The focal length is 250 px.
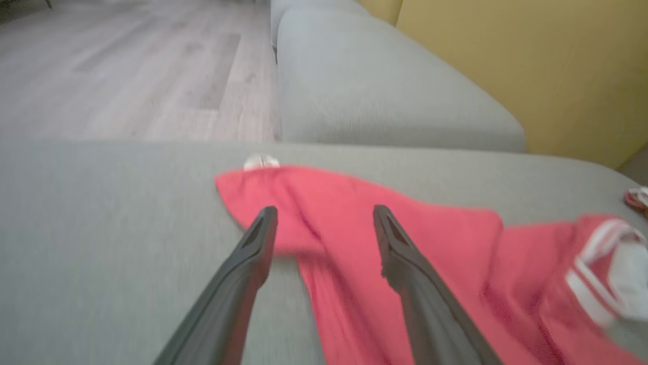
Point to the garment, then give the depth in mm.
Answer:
(455, 244), 195 mm

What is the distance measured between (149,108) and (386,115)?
98.4 cm

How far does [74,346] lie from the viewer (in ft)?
0.44

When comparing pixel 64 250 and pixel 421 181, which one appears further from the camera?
pixel 421 181

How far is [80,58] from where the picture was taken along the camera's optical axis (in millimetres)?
1209

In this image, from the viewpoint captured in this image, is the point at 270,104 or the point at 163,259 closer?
the point at 163,259

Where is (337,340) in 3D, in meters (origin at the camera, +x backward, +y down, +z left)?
(-0.155, 0.091, -0.009)

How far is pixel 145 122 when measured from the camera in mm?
915

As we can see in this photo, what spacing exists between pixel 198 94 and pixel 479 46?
1129 millimetres

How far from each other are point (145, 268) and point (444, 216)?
23.8cm

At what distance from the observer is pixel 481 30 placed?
30.52 inches

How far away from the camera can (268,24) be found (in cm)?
220.4

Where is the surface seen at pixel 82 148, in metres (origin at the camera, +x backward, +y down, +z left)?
(-0.261, -0.051, 0.263)

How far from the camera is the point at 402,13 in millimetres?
1241

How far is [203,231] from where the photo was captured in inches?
7.92

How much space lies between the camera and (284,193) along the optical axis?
232 millimetres

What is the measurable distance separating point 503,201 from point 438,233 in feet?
0.47

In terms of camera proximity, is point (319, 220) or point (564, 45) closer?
point (319, 220)
